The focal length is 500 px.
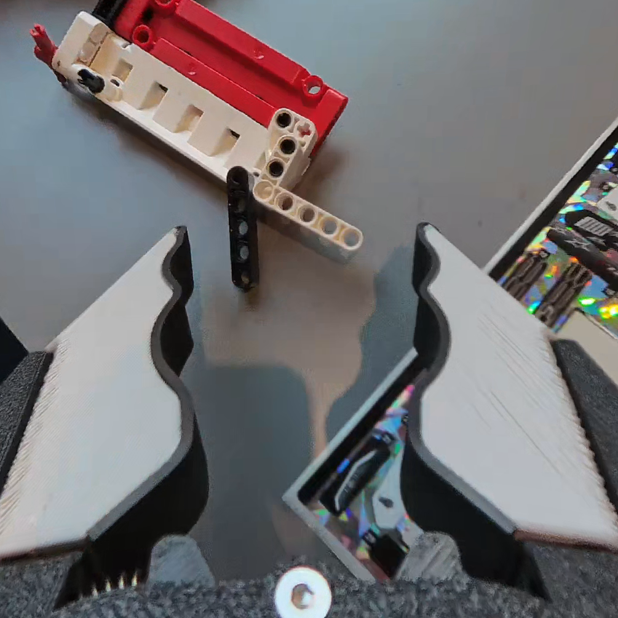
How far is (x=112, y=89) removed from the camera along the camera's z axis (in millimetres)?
168

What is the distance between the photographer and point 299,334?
163 mm

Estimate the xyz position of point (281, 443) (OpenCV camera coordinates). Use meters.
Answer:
(-0.008, 0.040, 0.155)

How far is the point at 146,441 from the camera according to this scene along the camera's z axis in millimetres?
74

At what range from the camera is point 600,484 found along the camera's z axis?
2.72 inches

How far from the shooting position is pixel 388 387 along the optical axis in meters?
0.16

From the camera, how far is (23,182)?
0.580 ft

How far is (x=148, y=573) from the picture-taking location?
6.9cm

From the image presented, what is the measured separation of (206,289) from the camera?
0.548ft

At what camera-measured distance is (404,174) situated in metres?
0.18
